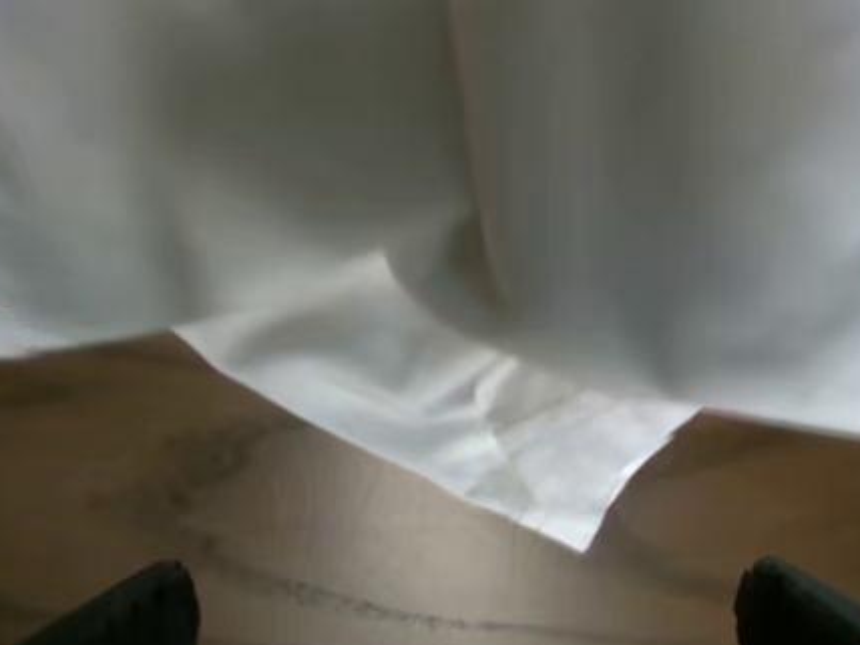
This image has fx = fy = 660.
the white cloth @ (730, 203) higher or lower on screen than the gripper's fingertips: Higher.
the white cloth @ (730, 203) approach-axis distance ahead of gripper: 8.0 cm.
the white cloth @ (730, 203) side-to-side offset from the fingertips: Right by 6.1 cm.
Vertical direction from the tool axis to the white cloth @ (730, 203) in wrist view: Up.
